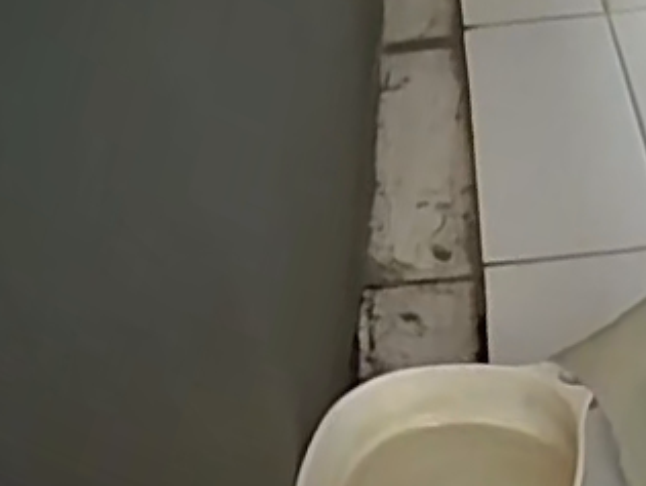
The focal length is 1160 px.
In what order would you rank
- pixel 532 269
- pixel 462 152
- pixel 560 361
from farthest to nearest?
pixel 462 152, pixel 532 269, pixel 560 361

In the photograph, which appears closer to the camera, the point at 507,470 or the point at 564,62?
the point at 507,470

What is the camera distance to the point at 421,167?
1001mm

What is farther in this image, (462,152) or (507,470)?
(462,152)

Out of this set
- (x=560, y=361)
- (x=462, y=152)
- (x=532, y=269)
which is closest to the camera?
(x=560, y=361)

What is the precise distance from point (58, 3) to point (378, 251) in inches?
14.64

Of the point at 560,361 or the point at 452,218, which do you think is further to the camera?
the point at 452,218

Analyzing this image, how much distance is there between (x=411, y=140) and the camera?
1040mm

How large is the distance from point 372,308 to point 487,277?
9.1 centimetres

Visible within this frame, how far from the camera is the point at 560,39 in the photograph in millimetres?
1119

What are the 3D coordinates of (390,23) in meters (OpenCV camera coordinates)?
(0.072, -0.230, 1.223)

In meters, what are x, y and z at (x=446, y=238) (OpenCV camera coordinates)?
(0.098, -0.003, 0.920)

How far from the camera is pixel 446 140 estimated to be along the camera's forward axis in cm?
103.0

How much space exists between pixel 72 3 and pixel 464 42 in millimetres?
370

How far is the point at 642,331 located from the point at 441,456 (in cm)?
13.6

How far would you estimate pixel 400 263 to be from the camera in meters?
0.90

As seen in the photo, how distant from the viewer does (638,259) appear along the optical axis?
2.805ft

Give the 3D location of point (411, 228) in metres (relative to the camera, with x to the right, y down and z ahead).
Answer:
(0.071, -0.012, 0.934)

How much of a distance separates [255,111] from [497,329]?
0.34 m

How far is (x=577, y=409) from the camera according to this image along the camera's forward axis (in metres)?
0.58

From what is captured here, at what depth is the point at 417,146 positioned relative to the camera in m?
1.03

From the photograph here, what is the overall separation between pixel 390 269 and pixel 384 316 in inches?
2.04

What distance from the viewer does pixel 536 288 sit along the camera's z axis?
2.880ft
